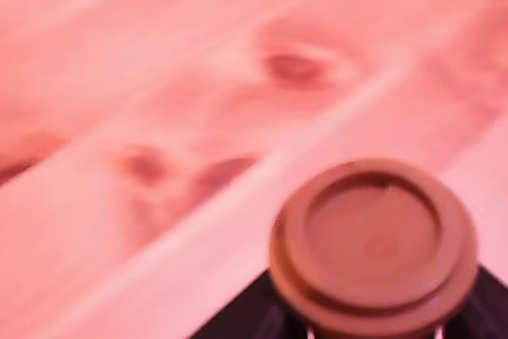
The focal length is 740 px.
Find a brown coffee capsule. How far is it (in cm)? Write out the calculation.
Location: (373, 253)
Edge pixels: (268, 249), (477, 249)
Span in the image = 477 - 268 = 209 px
Physical span ~ 2.9 cm
Distance from the camera = focal length * physical span / span in the image = 740 * 2.9 / 209 = 10.3 cm
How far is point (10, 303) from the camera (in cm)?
21.7
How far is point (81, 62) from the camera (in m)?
0.270
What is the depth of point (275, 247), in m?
0.105
